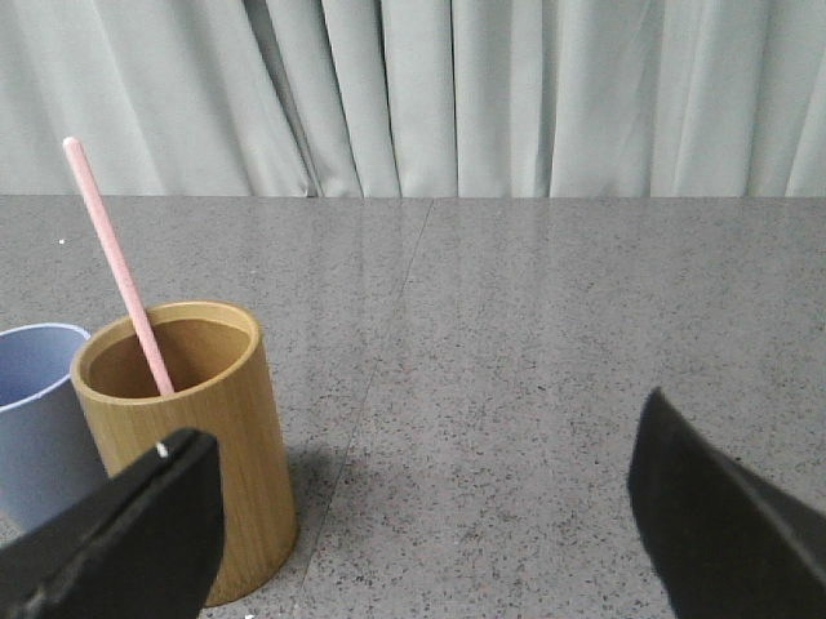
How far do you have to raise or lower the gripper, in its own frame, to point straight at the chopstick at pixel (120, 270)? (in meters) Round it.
The TCP, moving up or down in the gripper's frame to center on the chopstick at pixel (120, 270), needs to go 0.03 meters down.
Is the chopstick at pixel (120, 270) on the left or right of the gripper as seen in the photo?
For alignment with the chopstick at pixel (120, 270), the direction of travel is left.
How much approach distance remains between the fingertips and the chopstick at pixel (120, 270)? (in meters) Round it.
The approach-axis offset between the TCP and the chopstick at pixel (120, 270) is 0.19 meters.
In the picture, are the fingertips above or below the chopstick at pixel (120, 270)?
The fingertips appear below the chopstick at pixel (120, 270) in the picture.
